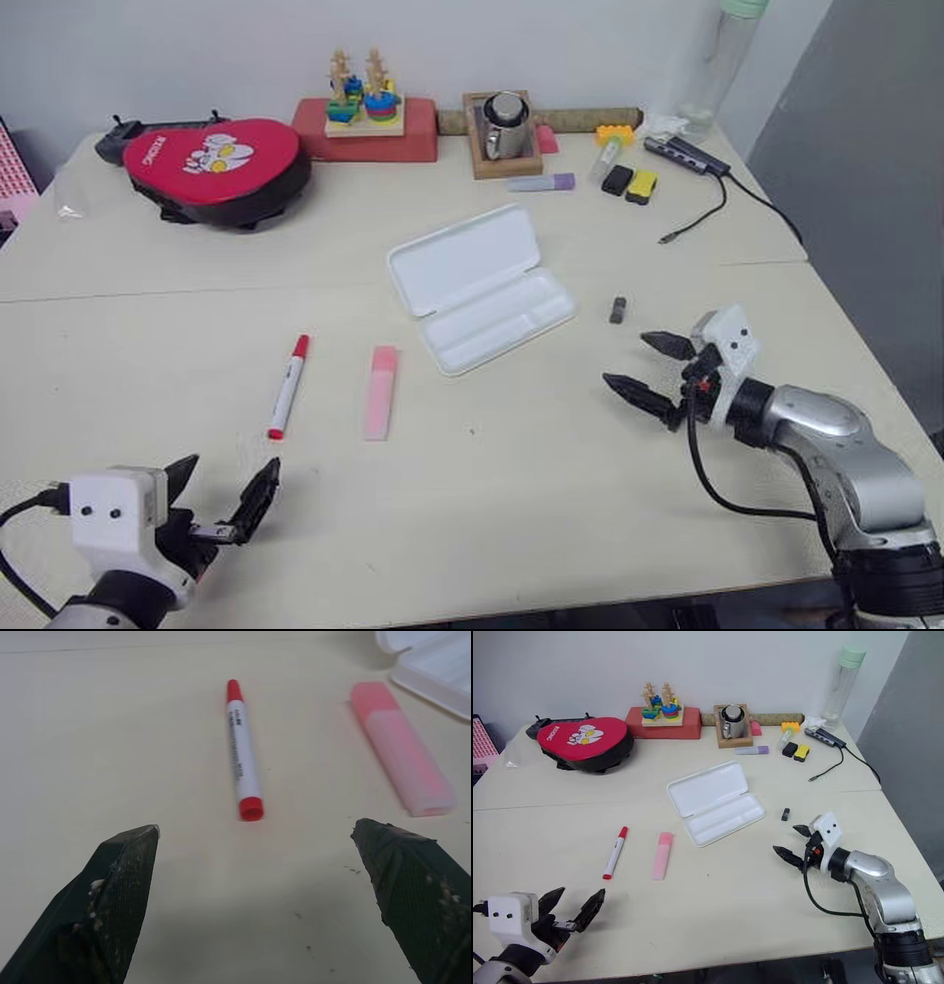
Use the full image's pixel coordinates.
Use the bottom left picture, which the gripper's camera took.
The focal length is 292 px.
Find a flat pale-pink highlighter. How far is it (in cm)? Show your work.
Pixel: (399, 755)
Opposite edges: (380, 762), (419, 737)
Apparent size = sqrt((419 - 380)^2 + (762 - 737)^2) = 46 px
Physical size: about 3.0 cm
Distance = focal length * physical size / apparent size = 292 * 3.0 / 46 = 19.0 cm
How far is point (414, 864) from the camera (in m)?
0.070
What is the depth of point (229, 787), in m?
0.165
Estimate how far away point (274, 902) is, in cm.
12.0
